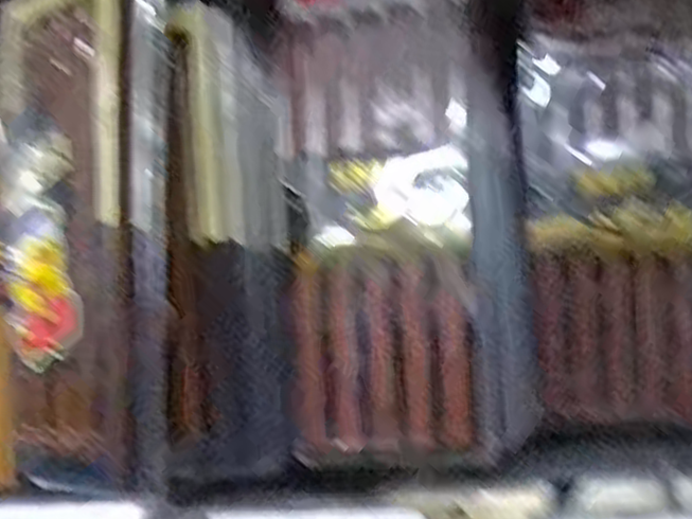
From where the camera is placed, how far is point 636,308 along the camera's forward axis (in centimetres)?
52.2

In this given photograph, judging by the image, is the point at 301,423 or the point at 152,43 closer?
the point at 152,43

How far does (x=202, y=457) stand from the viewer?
1.564 ft

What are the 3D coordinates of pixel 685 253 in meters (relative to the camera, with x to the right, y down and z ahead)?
(0.215, -0.004, 0.518)

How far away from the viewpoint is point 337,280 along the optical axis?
0.483m

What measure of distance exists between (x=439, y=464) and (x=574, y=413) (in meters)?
0.118

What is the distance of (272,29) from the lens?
50.6 centimetres

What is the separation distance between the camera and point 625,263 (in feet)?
1.721

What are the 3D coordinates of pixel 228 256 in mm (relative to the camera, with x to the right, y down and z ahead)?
(-65, -1, 475)

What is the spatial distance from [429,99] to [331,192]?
0.252ft

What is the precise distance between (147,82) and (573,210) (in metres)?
0.267

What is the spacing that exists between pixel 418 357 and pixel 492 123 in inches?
5.83

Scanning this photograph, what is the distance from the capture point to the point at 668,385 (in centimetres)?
51.3

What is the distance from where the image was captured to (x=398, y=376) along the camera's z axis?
18.17 inches

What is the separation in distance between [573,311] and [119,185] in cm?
28.8

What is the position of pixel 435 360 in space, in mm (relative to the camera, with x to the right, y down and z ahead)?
(49, 56, 458)

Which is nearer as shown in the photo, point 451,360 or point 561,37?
point 451,360

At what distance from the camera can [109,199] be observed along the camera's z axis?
0.407m

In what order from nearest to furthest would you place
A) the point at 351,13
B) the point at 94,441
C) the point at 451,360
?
the point at 94,441, the point at 451,360, the point at 351,13

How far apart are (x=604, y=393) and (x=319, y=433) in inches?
7.33

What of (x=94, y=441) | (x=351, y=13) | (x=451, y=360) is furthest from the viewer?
(x=351, y=13)

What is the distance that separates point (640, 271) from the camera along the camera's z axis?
523 mm
